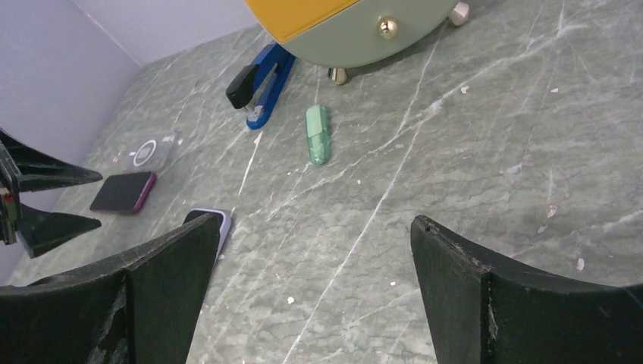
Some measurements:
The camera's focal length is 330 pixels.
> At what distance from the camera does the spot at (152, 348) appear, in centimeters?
Close to 9.3 cm.
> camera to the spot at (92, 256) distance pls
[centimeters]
Depth: 49.7 cm.
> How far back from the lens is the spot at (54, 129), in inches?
Approximately 26.9 in.
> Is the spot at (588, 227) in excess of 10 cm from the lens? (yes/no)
Yes.
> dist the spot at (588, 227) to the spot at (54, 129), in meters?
~0.893 m
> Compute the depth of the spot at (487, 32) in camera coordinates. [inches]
Roughly 13.9 in.
